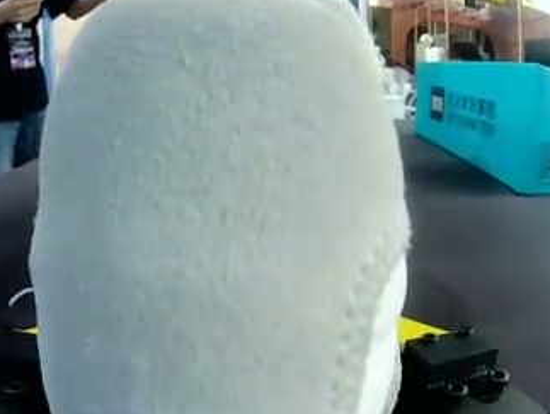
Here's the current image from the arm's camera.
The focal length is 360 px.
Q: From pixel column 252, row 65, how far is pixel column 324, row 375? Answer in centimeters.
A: 4.2cm
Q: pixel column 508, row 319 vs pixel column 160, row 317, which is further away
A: Pixel column 508, row 319
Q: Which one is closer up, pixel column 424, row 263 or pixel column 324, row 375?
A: Pixel column 324, row 375
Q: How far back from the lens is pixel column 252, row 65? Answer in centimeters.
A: 4.3cm
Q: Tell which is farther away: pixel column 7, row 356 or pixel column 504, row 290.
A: Pixel column 504, row 290
